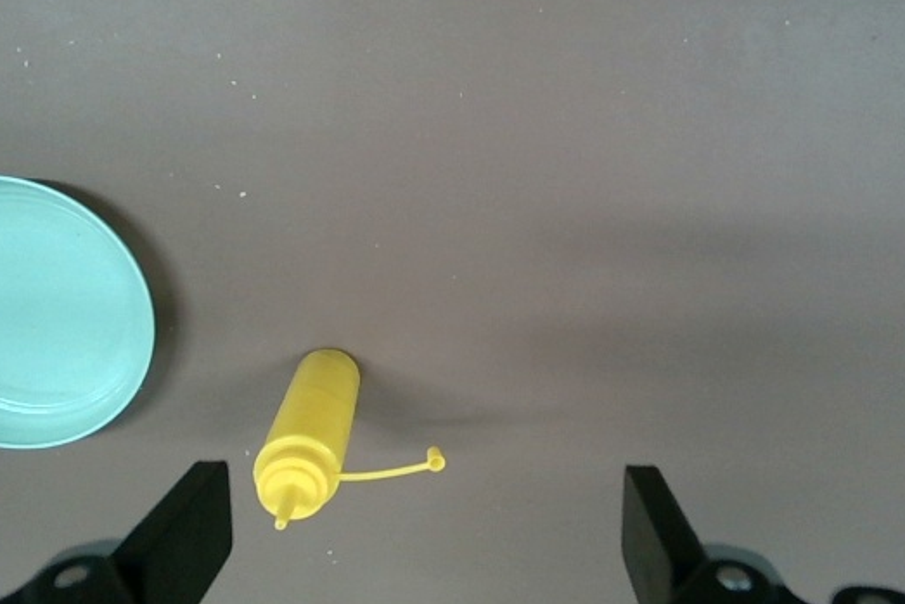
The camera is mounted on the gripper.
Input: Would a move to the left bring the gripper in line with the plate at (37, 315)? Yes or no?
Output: yes
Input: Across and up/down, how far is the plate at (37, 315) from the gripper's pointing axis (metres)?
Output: left: 0.307 metres, down: 0.035 metres
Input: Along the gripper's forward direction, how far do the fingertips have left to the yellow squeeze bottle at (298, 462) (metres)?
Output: 0.190 metres
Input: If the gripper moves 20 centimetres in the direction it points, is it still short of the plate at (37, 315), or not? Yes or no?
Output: yes
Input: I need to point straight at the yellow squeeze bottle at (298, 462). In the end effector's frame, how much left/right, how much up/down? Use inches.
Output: left: 3.3 inches, down: 3.4 inches
